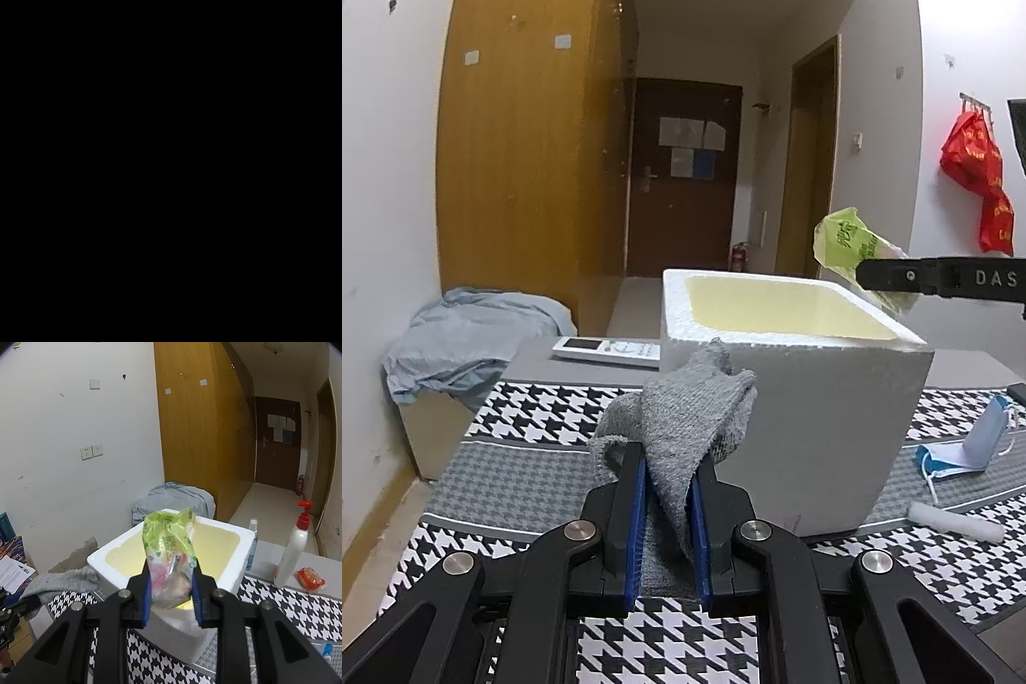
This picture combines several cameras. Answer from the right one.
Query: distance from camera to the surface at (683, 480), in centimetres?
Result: 9.8 centimetres
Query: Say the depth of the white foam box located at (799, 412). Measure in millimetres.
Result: 227 millimetres
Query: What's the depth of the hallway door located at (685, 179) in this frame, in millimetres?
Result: 3705 millimetres
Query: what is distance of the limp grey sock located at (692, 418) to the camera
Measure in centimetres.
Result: 11.7 centimetres
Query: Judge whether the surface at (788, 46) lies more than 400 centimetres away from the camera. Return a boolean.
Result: false
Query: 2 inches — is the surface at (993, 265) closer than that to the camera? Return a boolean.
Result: false
